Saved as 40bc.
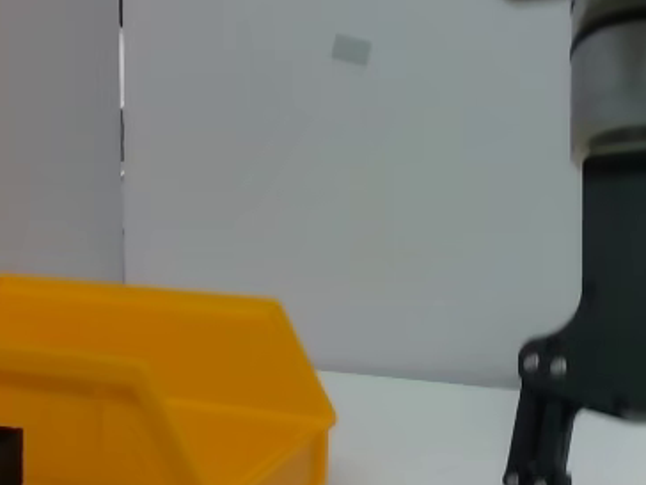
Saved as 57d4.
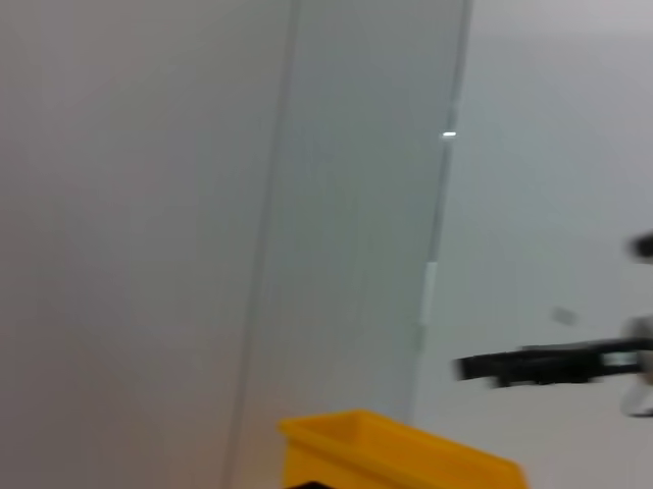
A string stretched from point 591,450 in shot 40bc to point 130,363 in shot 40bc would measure 36.8 centimeters.
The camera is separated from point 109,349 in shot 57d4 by 51.2 centimeters.
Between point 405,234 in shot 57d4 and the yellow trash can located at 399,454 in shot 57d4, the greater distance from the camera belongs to point 405,234 in shot 57d4.
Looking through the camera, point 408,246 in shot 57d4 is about 90.3 centimeters away.
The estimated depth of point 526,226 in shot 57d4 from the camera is 88.8 centimeters.
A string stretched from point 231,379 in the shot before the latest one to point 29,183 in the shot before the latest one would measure 28.2 centimeters.
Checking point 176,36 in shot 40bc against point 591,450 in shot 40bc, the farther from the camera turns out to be point 176,36 in shot 40bc.
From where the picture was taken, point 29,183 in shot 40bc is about 78.3 centimeters away.
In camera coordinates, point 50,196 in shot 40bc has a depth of 80.9 centimeters.
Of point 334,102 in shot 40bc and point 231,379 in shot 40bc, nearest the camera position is point 231,379 in shot 40bc.
